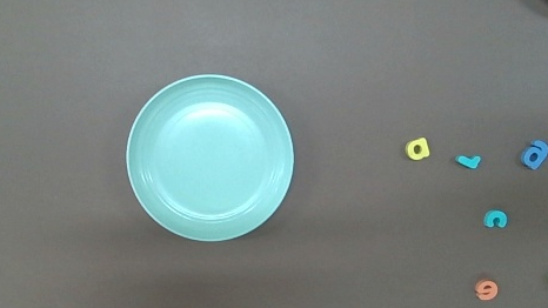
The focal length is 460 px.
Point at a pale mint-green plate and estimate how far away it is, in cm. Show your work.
Location: (208, 145)
Edges: (127, 158), (293, 158)
Size in the image = 293 - 127 = 166 px
Physical size: about 19.6 cm
Distance = focal length * physical size / size in the image = 460 * 19.6 / 166 = 54.3 cm
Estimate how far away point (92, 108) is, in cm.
55.5
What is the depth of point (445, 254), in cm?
57.8
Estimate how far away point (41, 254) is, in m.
0.583
